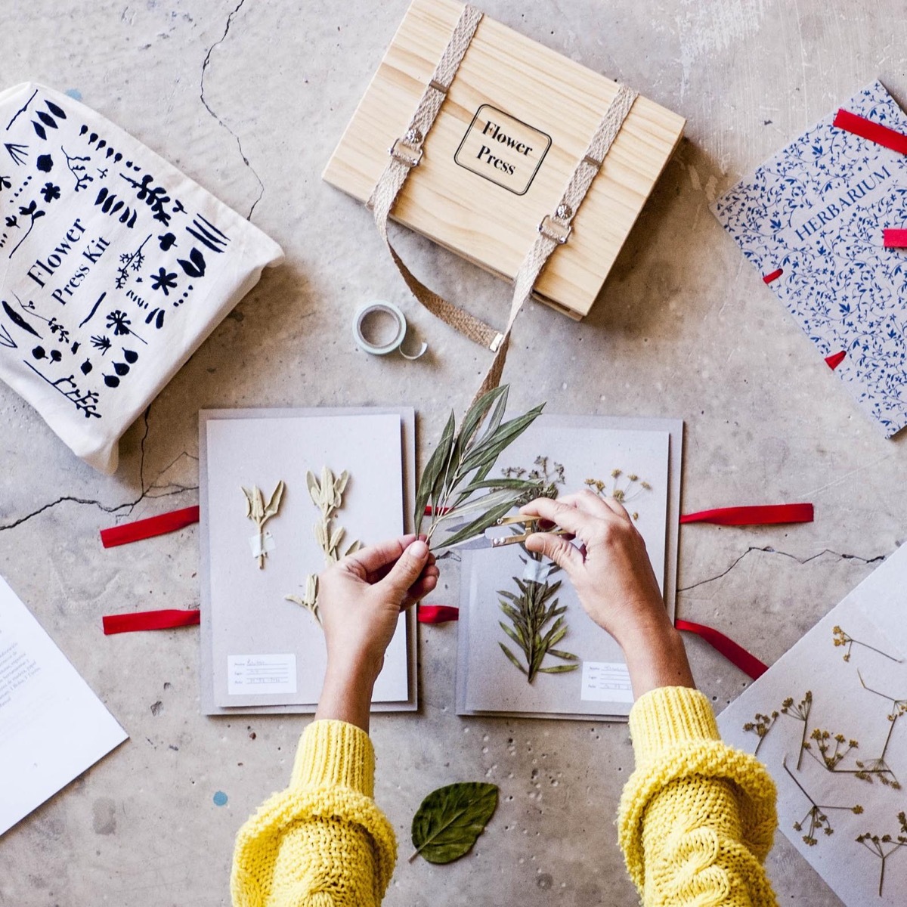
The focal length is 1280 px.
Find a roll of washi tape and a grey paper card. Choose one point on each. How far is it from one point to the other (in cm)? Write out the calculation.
Roll of washi tape: pixel (377, 326), depth ≈ 130.8 cm
Grey paper card: pixel (532, 581), depth ≈ 129.1 cm
Offset in the image plane ≈ 30.4 cm
Depth offset = 130.8 - 129.1 = 1.7 cm
Straight-line distance = √(offset in the image plane² + depth offset²) = √(30.4² + 1.7²) = 30.4 cm
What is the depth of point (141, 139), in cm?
131.1
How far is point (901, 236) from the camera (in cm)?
129.2
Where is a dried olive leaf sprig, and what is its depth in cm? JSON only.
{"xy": [473, 470], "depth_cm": 125.8}
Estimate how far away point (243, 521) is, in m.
1.294
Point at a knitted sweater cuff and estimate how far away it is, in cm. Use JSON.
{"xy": [670, 721], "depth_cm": 107.4}
